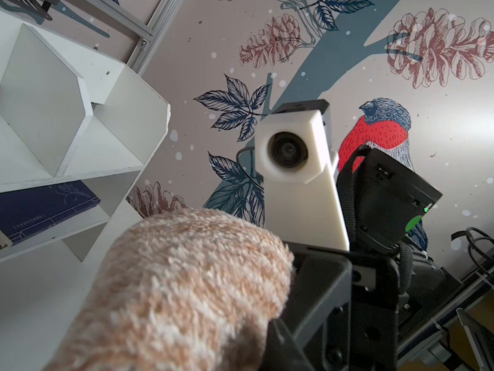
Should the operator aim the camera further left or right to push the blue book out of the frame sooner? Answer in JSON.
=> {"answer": "right"}
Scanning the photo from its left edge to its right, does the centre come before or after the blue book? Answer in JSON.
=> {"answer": "after"}
